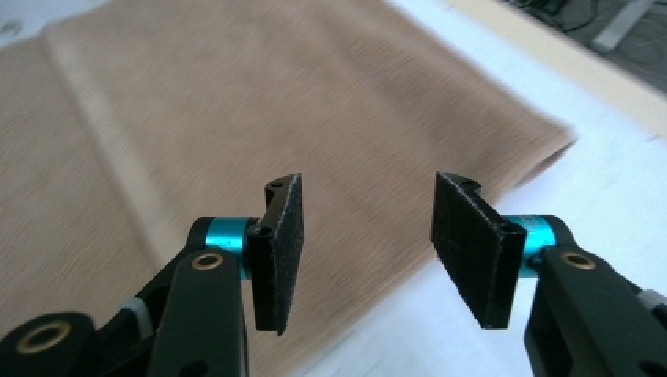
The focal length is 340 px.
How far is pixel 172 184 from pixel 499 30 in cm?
30.3

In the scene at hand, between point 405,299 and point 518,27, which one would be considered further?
point 518,27

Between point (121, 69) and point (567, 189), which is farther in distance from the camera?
point (121, 69)

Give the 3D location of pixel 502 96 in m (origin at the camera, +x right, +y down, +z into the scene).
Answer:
(0.125, -0.067, 0.250)

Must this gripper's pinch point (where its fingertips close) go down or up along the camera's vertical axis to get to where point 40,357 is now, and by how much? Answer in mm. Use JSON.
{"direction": "down", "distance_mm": 18}

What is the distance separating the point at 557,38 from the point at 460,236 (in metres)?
0.315

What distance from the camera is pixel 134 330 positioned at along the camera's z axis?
63 mm

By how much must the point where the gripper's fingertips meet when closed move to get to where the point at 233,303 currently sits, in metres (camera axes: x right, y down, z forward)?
(-0.026, 0.013, -0.055)

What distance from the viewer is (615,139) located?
0.246 metres

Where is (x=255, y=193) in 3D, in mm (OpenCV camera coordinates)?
(-49, 4, 217)

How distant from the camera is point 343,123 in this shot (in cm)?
24.8

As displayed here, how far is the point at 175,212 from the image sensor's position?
210mm

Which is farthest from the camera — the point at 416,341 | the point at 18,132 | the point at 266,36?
the point at 266,36

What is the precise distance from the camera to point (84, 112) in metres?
0.249

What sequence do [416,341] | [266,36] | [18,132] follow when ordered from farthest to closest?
[266,36], [18,132], [416,341]

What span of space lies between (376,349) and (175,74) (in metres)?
0.247

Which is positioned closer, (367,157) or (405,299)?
(405,299)

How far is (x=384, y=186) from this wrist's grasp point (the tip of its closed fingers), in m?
0.113

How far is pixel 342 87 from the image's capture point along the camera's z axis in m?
0.266

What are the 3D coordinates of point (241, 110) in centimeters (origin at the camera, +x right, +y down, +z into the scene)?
(-6.7, -5.7, 25.2)

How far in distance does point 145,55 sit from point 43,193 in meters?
0.135

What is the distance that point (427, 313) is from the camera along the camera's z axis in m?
0.185

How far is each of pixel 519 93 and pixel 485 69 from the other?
0.034 m

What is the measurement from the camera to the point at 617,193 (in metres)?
0.223

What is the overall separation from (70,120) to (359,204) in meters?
0.218

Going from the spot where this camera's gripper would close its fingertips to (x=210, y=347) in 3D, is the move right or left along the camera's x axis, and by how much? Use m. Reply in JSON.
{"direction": "left", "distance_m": 0.027}

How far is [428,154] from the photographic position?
0.768ft
